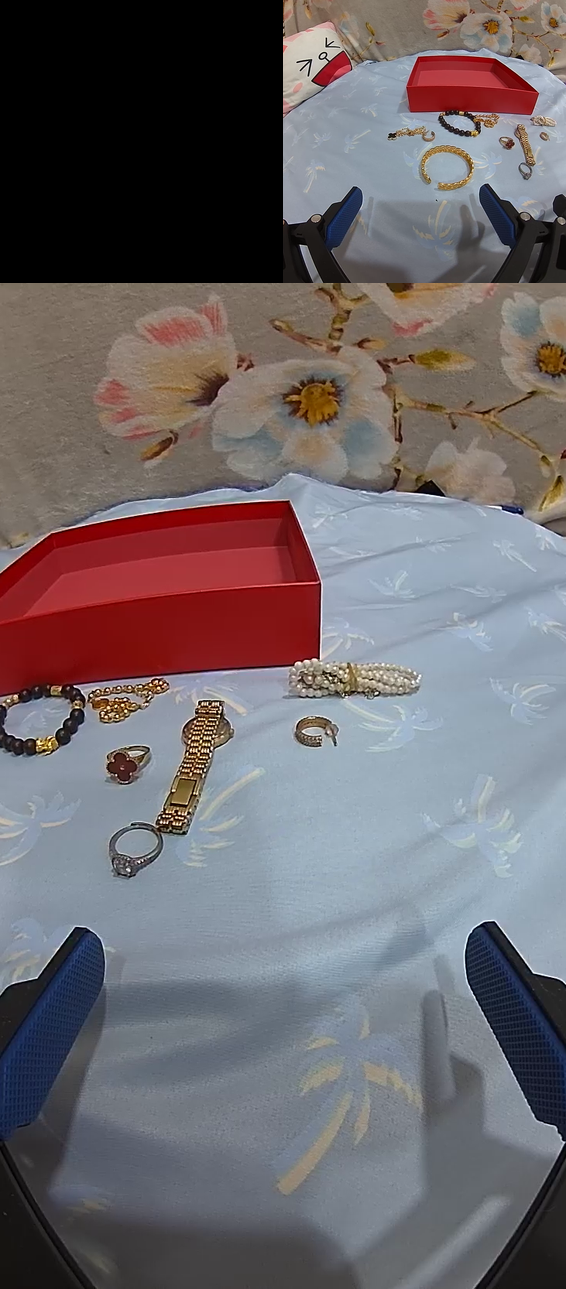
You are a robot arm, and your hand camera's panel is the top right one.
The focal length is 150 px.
- Am I right that the surface at <394, 177> is closer to the camera than the blue sheet at <311, 155>, or not?
A) Yes
B) No
- A
- The gold watch at <524, 144> is how far from the camera?
A) 7.5 centimetres
B) 11.5 centimetres
C) 17.8 centimetres
- C
- The blue sheet at <311, 155> is how far from the red box at <470, 99>?
A) 27.6 centimetres
B) 16.0 centimetres
C) 9.2 centimetres
- A
- Which has more distance from the camera: the red box at <470, 99> or the cat pillow at <308, 69>?
A) the red box
B) the cat pillow
- B
